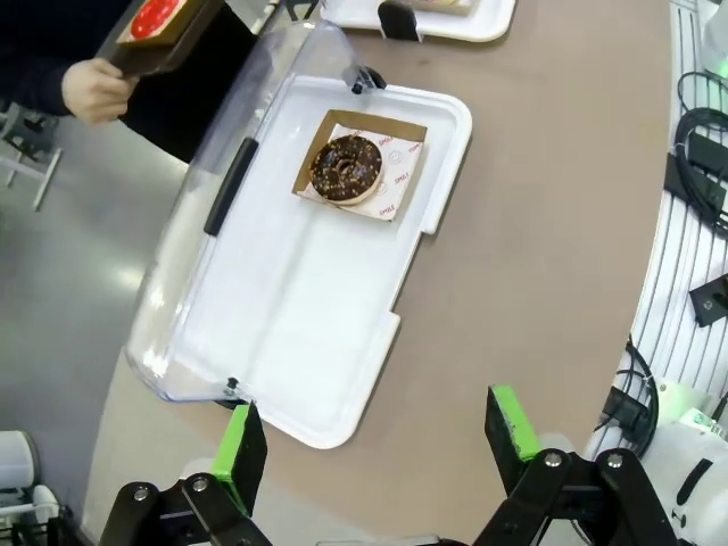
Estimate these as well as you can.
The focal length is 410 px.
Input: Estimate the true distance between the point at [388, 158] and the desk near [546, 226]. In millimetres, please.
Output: 213 mm
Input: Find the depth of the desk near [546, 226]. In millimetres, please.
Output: 441 mm
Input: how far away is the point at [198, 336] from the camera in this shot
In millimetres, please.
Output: 547 mm
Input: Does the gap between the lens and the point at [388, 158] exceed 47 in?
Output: No
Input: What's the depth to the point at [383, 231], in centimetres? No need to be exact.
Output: 49 cm
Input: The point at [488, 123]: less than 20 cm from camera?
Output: No
